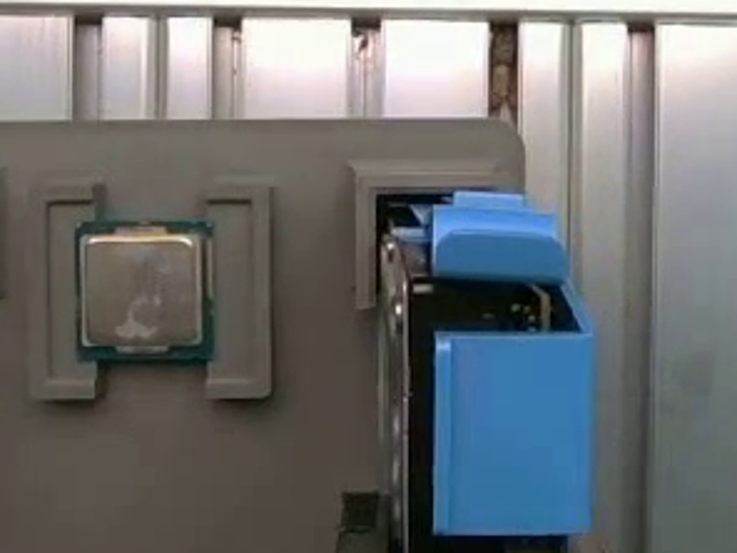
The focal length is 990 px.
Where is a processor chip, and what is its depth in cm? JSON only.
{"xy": [145, 302], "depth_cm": 26.3}
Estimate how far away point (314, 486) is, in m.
0.277
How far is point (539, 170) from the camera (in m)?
0.287
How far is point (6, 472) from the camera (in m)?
0.276
